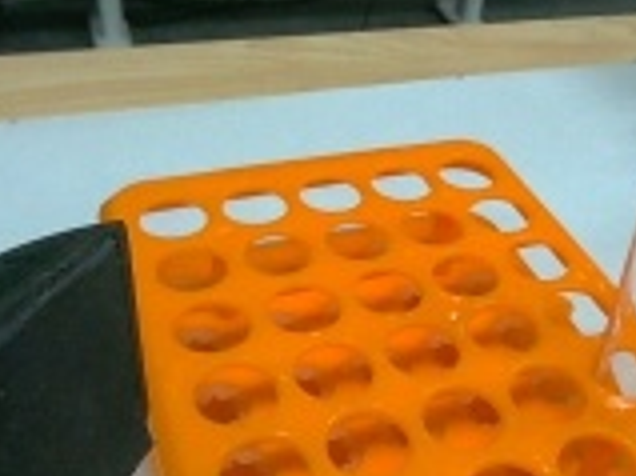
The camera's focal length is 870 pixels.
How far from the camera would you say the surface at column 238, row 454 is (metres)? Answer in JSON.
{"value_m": 0.187}
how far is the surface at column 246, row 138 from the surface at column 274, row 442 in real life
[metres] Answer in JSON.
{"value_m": 0.204}
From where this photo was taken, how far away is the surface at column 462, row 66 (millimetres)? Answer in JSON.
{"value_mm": 483}
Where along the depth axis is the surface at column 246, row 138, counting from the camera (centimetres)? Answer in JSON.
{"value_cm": 37.4}
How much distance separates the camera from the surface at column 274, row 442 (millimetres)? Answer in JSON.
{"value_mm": 189}
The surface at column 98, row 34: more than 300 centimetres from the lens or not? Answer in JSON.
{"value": false}
